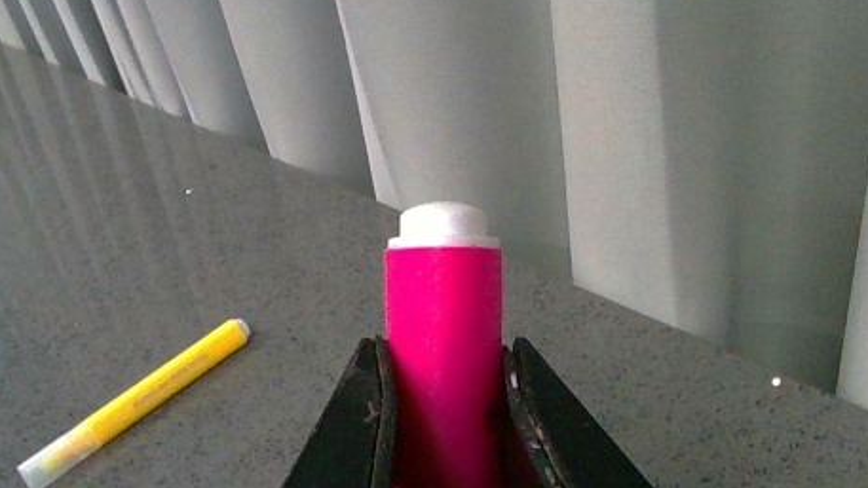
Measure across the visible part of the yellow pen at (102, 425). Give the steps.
Physical size ≈ 13.3 cm
Opposite edges: (25, 480), (246, 325)
Apparent size = sqrt((246 - 25)^2 + (480 - 325)^2) = 270 px
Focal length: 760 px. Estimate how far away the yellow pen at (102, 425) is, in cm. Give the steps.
Distance = focal length * physical size / apparent size = 760 * 13.3 / 270 = 37.4 cm
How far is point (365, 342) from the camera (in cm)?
9.5
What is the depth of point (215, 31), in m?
0.663
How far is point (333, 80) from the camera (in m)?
0.559
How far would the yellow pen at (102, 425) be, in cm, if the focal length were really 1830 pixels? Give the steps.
Distance = focal length * physical size / apparent size = 1830 * 13.3 / 270 = 90.1 cm
